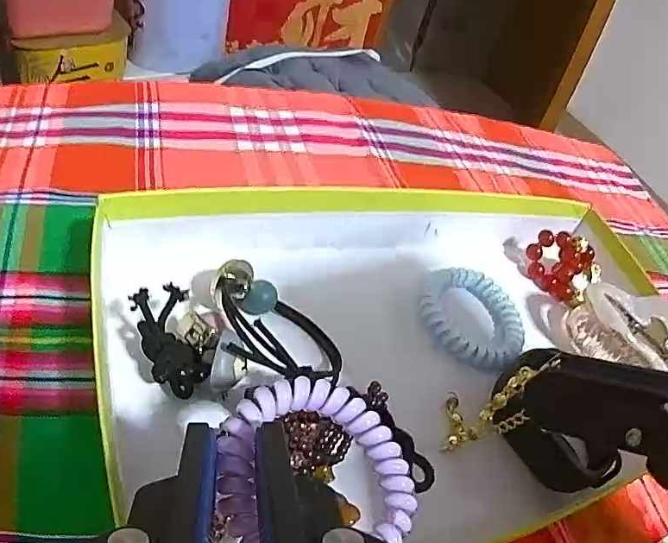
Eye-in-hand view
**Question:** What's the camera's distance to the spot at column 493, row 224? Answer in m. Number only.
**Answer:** 0.277

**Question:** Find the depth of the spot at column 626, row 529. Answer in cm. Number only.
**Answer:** 18.4

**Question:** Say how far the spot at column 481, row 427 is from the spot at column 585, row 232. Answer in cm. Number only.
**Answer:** 16.6

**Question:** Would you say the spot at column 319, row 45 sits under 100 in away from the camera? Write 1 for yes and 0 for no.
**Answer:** 1

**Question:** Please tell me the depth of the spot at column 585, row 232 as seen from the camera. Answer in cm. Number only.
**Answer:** 30.3

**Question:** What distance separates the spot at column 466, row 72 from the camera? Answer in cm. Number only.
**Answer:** 199.0

